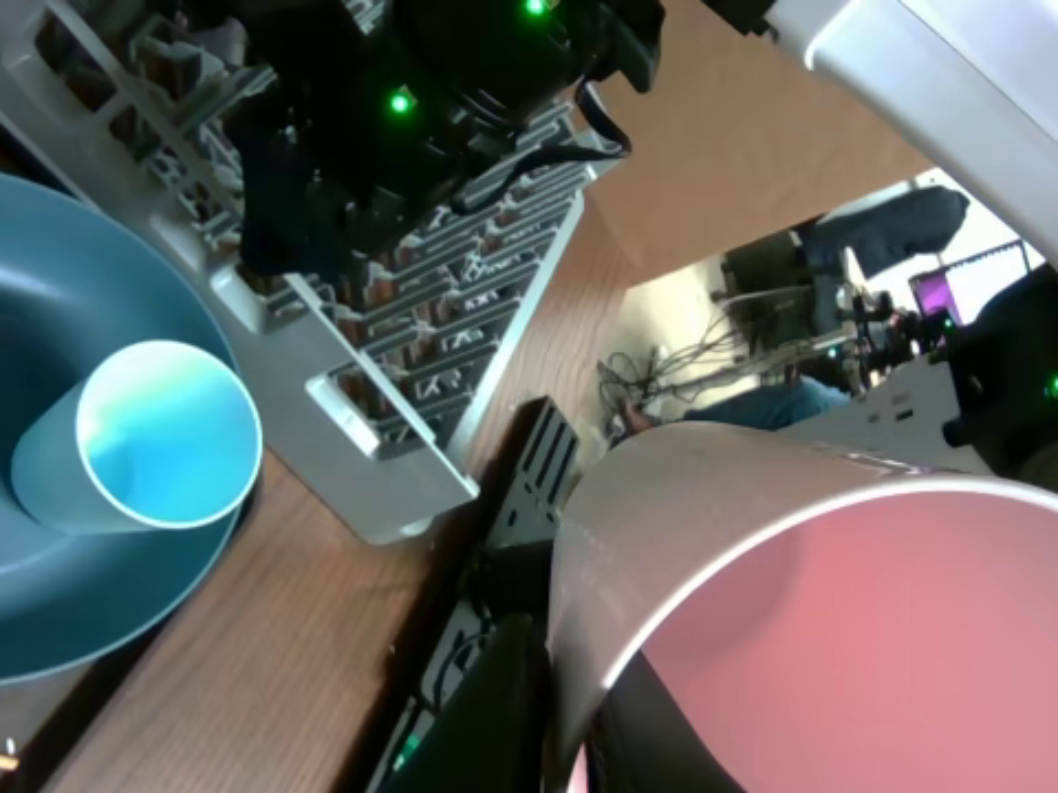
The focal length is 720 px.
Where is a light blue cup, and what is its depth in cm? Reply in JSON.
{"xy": [135, 461], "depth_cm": 33.3}
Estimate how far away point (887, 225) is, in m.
3.380
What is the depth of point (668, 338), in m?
3.172
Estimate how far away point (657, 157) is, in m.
0.852
